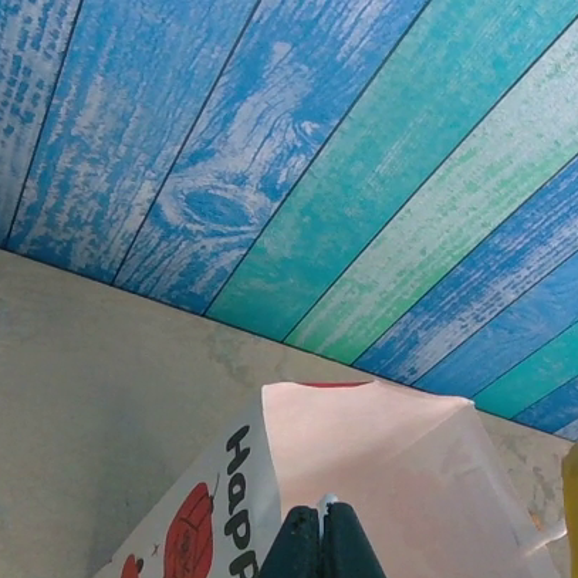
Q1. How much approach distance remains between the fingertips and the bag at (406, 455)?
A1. 15 cm

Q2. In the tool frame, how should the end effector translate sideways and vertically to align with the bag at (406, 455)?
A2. 4 cm right, then 10 cm down

